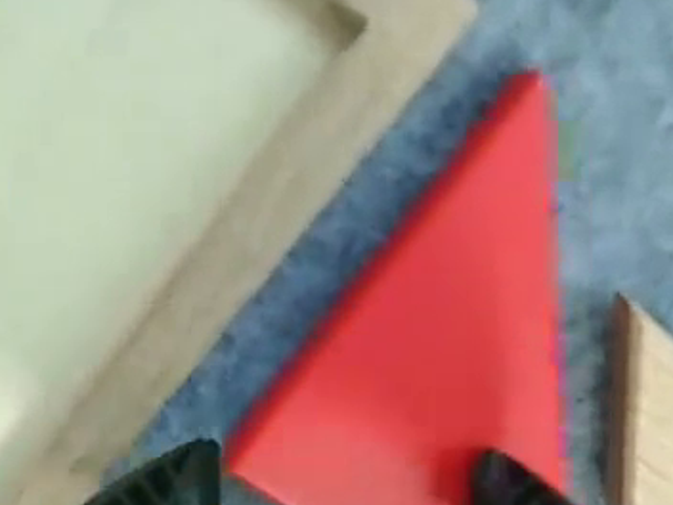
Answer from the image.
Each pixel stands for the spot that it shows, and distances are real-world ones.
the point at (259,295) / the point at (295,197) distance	1.4 centimeters
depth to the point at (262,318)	11.1 centimeters
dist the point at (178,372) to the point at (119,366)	0.8 centimeters
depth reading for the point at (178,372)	11.2 centimeters
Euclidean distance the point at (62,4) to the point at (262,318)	4.5 centimeters
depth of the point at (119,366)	11.1 centimeters
